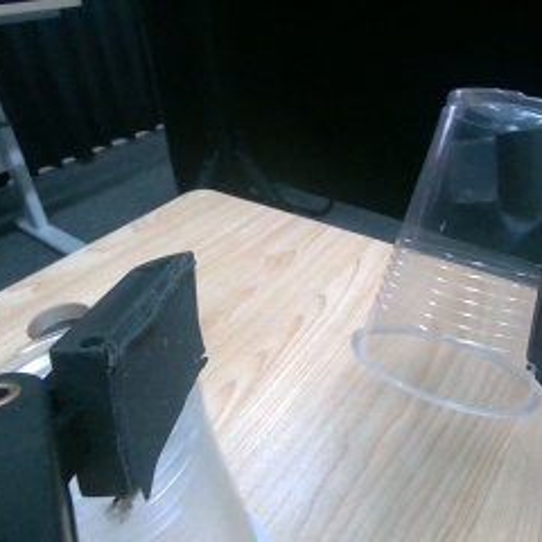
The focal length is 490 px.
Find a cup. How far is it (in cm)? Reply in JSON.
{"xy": [441, 337], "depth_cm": 15.5}
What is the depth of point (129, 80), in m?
2.285
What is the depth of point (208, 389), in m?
0.342
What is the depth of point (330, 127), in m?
1.256
